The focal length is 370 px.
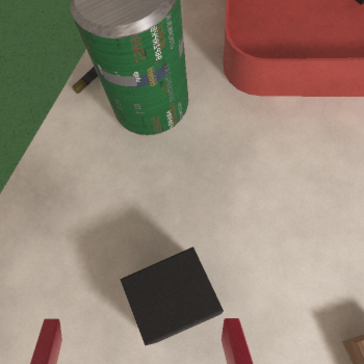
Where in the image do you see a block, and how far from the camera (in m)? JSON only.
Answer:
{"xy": [170, 296], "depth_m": 0.219}

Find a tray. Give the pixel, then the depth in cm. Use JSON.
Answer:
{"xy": [328, 22], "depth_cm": 34.5}

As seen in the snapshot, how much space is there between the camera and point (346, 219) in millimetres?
282

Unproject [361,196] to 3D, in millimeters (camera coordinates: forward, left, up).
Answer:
(288, -130, -11)

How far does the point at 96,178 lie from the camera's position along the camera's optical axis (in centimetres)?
30.7

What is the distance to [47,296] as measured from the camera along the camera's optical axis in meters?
0.273

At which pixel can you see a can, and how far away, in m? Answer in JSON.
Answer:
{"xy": [134, 37], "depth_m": 0.211}

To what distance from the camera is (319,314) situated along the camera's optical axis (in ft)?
0.850

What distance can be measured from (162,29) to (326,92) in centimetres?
16.1

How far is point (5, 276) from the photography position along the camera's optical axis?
28.1 cm

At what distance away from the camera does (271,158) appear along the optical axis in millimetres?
304

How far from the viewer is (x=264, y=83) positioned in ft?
1.015

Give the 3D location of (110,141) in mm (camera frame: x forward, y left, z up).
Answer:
(319, 62, 35)

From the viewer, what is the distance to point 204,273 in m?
0.223
